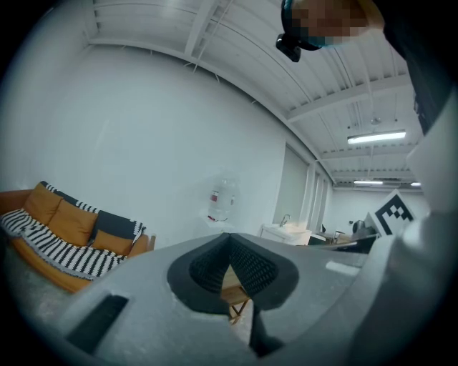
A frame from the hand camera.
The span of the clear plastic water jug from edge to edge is 250 millimetres.
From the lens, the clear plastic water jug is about 1065 millimetres away.
